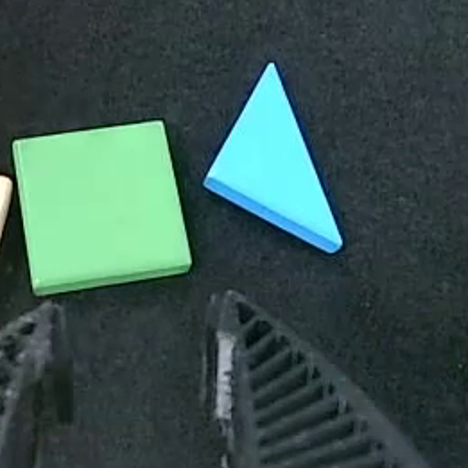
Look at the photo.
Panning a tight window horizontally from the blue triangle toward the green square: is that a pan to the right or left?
left
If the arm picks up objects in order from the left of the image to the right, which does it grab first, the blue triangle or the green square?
the green square
